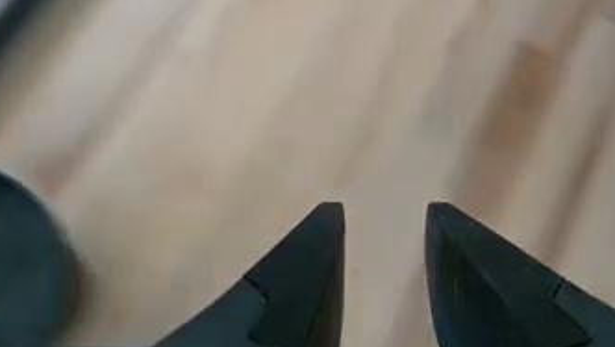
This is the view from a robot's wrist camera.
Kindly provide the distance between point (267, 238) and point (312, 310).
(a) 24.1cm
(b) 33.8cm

b

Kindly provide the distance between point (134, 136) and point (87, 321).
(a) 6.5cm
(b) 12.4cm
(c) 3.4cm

b

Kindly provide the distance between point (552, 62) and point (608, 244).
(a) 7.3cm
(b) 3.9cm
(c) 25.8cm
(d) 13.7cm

d

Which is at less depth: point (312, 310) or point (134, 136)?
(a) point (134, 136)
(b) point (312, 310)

b

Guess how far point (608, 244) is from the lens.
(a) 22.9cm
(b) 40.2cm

b

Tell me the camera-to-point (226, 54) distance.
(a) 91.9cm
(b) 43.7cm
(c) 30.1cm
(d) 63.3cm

b

